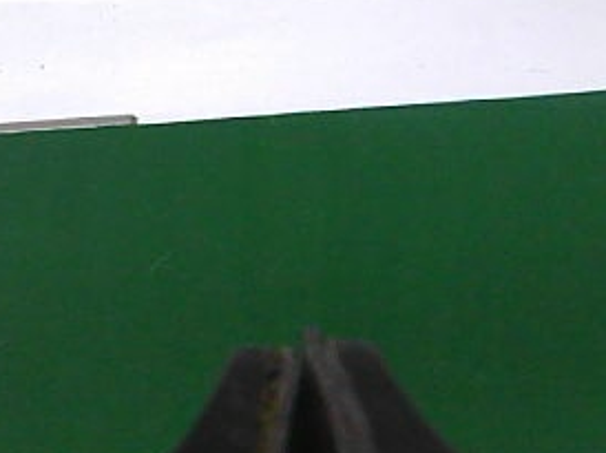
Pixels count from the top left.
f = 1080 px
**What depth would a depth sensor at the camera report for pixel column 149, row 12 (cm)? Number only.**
53.3

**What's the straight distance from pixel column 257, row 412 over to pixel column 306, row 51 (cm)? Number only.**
43.0

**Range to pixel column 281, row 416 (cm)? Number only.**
9.6

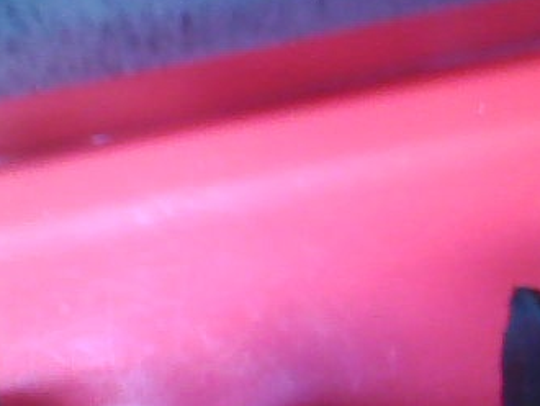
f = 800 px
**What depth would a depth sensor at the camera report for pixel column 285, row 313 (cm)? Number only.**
19.2

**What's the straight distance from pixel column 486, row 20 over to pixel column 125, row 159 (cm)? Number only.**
9.3

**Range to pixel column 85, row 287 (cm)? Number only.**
19.6

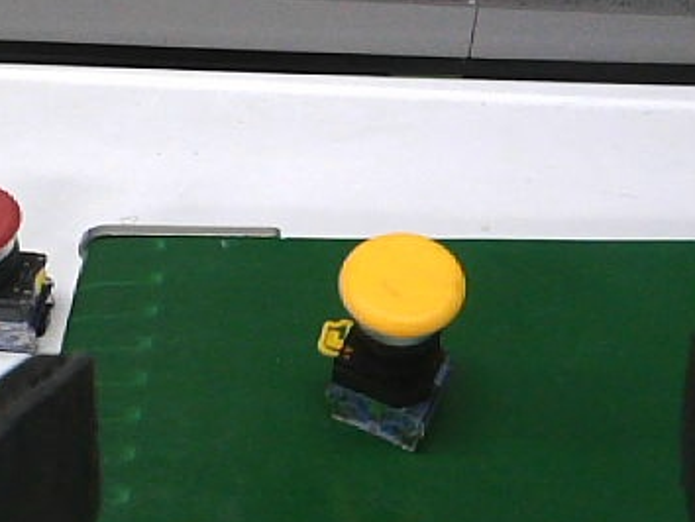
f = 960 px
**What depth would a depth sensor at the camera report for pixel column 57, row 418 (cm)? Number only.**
9.9

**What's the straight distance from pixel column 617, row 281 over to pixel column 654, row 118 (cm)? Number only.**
19.5

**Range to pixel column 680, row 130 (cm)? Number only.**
53.6

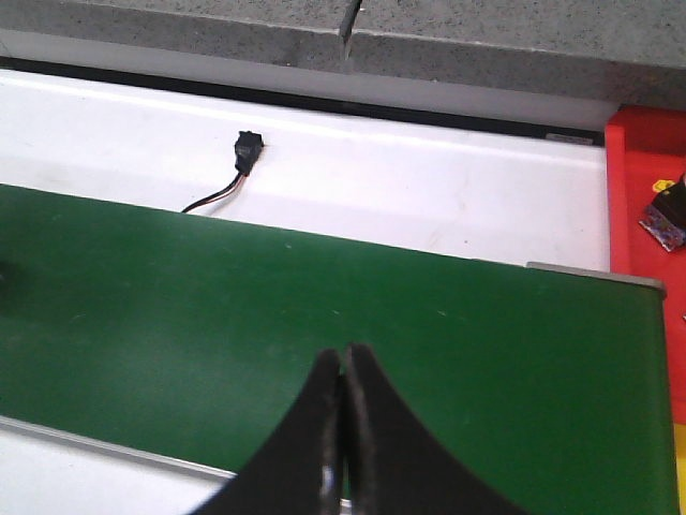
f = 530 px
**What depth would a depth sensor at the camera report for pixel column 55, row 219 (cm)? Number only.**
35.9

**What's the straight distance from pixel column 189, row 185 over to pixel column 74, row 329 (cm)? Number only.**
17.5

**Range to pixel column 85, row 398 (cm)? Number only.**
29.4

